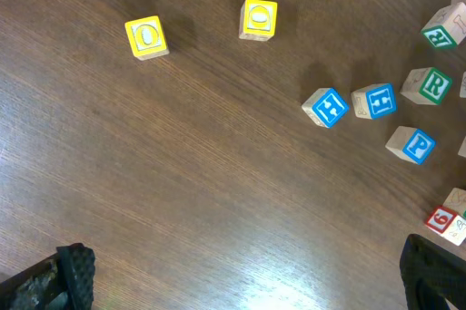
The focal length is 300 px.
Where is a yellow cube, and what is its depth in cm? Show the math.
Location: (145, 35)
Edge pixels: (130, 42), (162, 33)
Size in pixels = sqrt((162 - 130)^2 + (42 - 33)^2) = 33 px
Physical size: about 3.0 cm
Depth = focal length * physical size / size in pixels = 300 * 3.0 / 33 = 27.3 cm
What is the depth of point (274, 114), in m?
0.324
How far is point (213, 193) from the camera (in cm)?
33.2
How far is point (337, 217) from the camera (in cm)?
35.8
